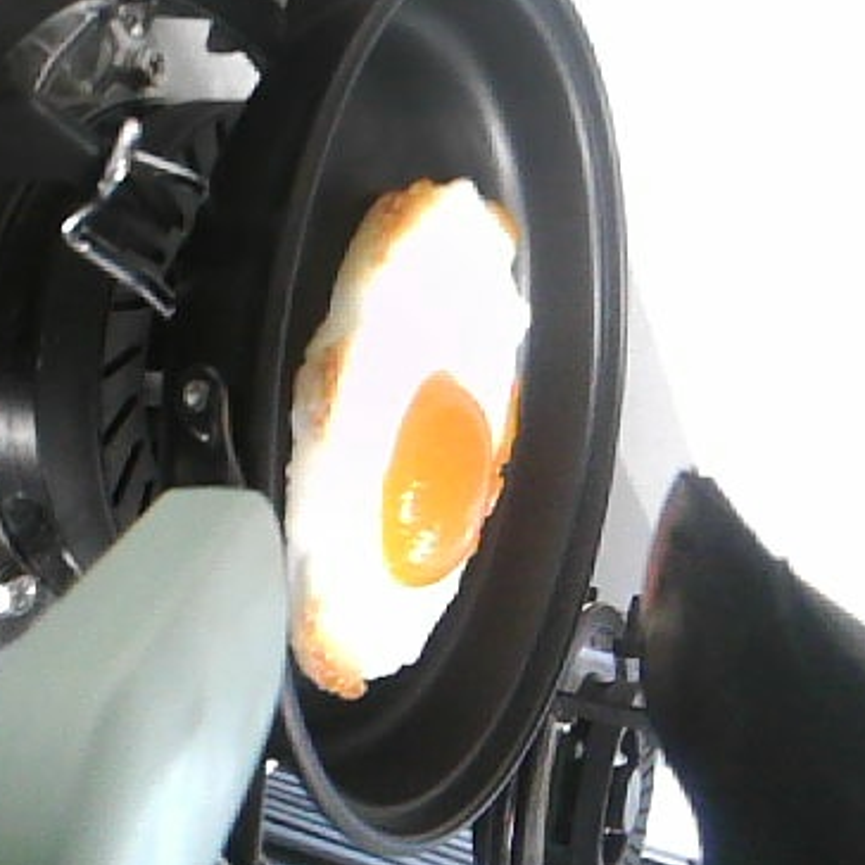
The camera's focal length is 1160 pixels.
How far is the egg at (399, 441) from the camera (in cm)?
22.6
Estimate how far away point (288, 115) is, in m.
0.165
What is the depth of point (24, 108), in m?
0.146
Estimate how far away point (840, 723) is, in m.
0.079
